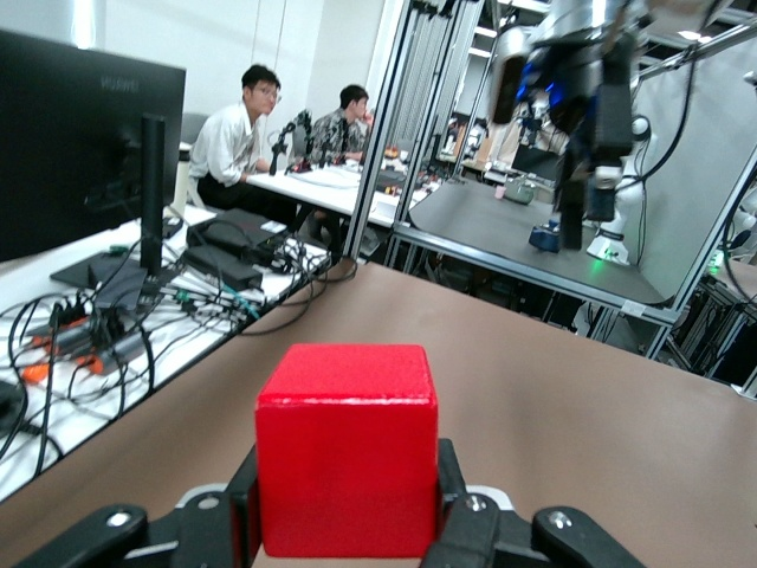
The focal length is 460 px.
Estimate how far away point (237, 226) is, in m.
1.171
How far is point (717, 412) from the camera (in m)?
1.068
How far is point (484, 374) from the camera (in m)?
0.946
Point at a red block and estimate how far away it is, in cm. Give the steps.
Position in the image: (345, 413)
Endpoints: (257, 450), (437, 450)
Size in pixels = 437 - 257 = 180 px
Real size ≈ 4.9 cm
Depth = focal length · real size / size in pixels = 460 · 4.9 / 180 = 12.5 cm
